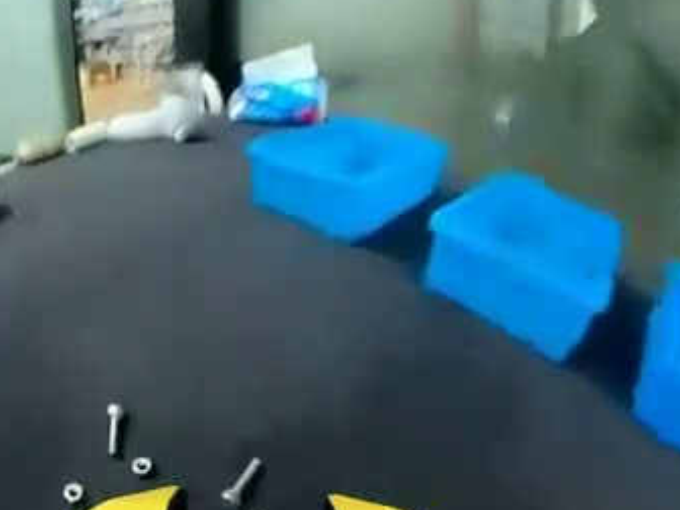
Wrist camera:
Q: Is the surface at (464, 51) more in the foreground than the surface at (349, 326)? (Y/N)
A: N
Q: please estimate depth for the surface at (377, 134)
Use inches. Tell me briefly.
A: It's 17.4 in away.
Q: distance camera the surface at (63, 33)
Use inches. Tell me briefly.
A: Maybe 46.3 in.
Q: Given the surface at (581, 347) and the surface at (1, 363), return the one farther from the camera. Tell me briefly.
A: The surface at (581, 347), by depth.
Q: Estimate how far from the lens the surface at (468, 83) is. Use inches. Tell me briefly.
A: 19.7 in from the camera.
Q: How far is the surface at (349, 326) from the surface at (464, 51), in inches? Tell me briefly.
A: It's about 16.3 in.
